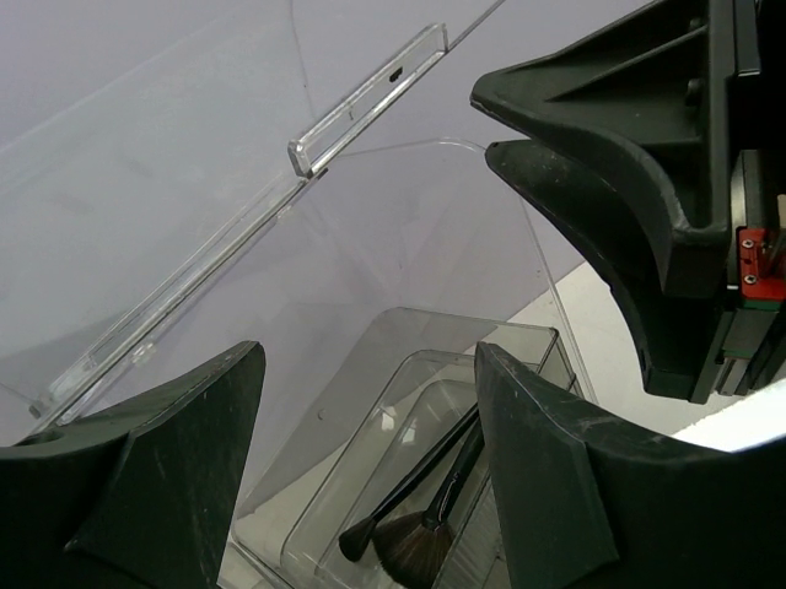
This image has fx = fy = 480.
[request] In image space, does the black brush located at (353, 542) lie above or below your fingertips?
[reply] below
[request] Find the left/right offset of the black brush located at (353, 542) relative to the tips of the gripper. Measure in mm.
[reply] 17 millimetres to the left
